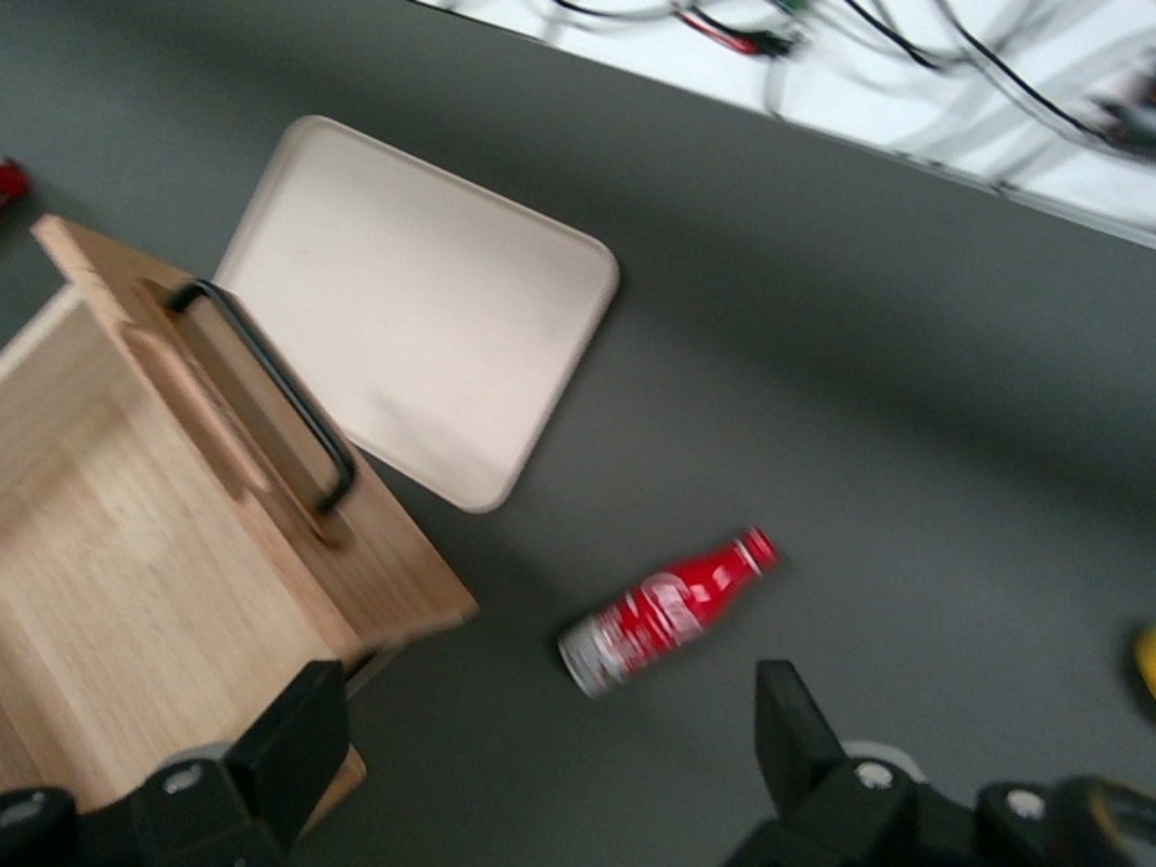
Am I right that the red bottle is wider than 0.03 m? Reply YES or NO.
YES
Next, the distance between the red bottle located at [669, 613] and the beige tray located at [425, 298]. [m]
Roughly 0.358 m
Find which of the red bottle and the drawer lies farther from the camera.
The red bottle
